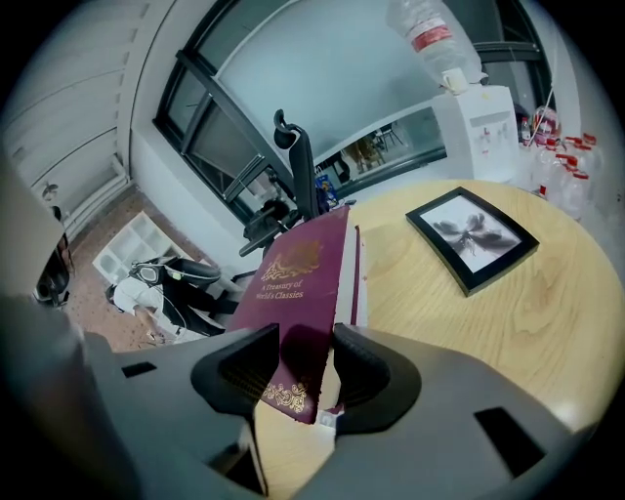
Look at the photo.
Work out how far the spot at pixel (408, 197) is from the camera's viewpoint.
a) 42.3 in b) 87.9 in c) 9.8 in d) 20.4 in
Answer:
c
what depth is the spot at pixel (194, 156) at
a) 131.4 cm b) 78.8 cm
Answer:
a
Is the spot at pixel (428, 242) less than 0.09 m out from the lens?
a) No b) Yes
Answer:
a
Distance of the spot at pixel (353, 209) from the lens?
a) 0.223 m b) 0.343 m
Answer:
b
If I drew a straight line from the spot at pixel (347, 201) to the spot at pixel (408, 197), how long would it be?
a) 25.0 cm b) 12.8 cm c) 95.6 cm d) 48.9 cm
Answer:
c
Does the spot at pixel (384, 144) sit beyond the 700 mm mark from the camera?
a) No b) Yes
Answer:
b
